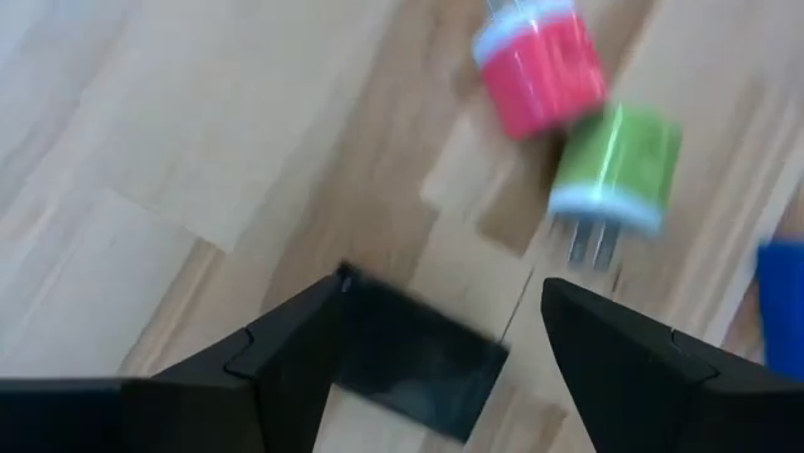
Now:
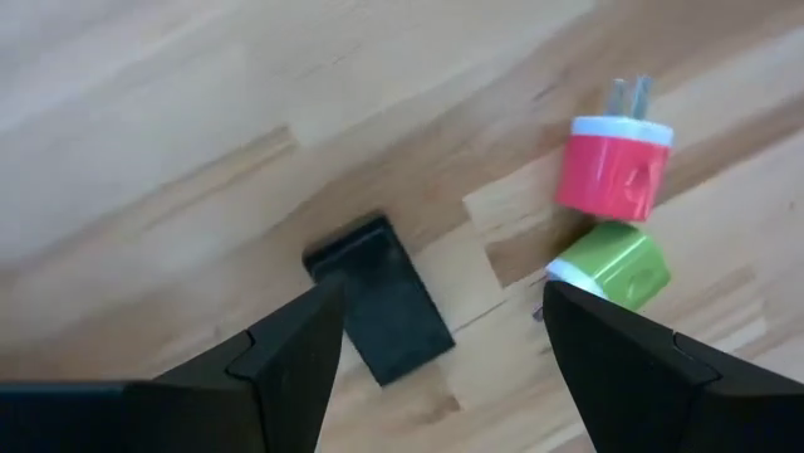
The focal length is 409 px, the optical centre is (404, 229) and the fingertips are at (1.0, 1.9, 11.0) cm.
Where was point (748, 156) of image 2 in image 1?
out of view
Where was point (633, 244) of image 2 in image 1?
[616, 122]
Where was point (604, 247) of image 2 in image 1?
[589, 144]
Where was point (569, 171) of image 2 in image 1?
[502, 99]
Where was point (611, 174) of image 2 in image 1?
[540, 72]
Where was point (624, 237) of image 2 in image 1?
[603, 122]
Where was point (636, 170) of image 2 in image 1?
[558, 49]
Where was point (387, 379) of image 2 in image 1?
[465, 435]
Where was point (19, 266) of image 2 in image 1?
out of view
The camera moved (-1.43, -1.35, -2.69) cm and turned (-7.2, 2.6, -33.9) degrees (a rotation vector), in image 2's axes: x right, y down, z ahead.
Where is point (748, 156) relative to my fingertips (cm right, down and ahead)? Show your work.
Same point in image 1: out of view, so can't triangulate
Estimated depth ≈ 19.3 cm
Right of the camera ≈ 16.5 cm
Down from the camera ≈ -3.5 cm
Offset = (right, down, depth) - fingertips = (16.5, -3.5, 19.3) - (1.0, 1.9, 11.0) = (15.5, -5.4, 8.3) cm
Between the fingers? no
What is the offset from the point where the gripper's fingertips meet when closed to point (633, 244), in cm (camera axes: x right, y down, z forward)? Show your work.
Same point in image 1: (616, 122)
Lens distortion: small
Without the rotation = (616, 122) rotated by (7.2, -2.6, 33.9) degrees = (636, 205)
Parallax in y = 205 - 244 = -39 px
Pixels from centre = 205 - 229 = -24 px
Depth = (focal length · move down - pixels from centre · move ahead) / parallax = (409 · (-1.35) - (-24) · (-2.69)) / (-39) = (-552.15 - 64.56) / (-39) = -616.71 / (-39) = 15.8 cm
Right of the camera ≈ 9.0 cm
Down from the camera ≈ 0.6 cm
Offset = (right, down, depth) - fingertips = (9.0, 0.6, 15.8) - (1.0, 1.9, 11.0) = (8.0, -1.3, 4.8) cm
Between the fingers? no
